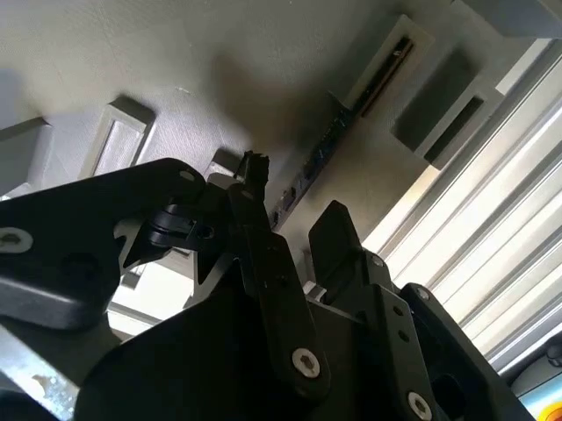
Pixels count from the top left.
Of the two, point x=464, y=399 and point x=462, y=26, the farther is point x=462, y=26.
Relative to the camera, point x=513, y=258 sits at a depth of 0.201 meters.
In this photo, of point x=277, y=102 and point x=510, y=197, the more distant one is point x=510, y=197.
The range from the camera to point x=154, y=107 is 0.147 meters.
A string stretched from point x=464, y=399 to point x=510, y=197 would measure 0.136 meters.
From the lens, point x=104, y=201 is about 0.084 meters away.
